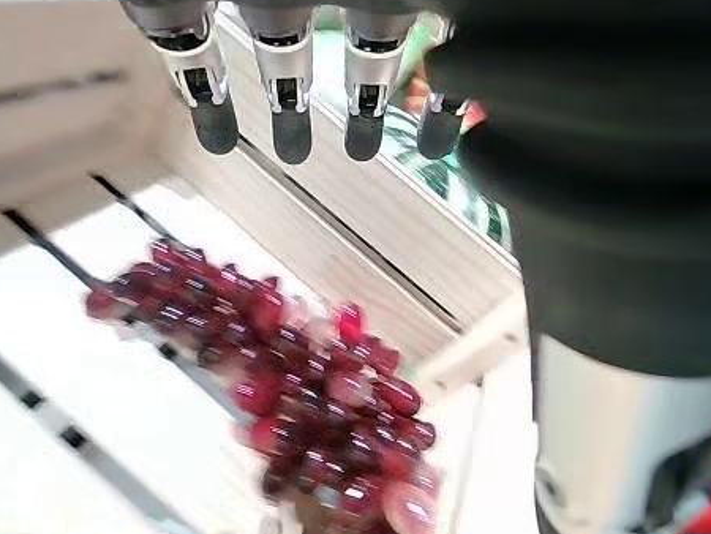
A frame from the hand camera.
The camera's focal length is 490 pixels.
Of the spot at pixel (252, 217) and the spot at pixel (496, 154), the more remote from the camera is the spot at pixel (252, 217).
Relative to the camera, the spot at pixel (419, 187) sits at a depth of 38.9 centimeters.
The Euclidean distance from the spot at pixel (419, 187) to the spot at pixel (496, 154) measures 33.2 centimeters.
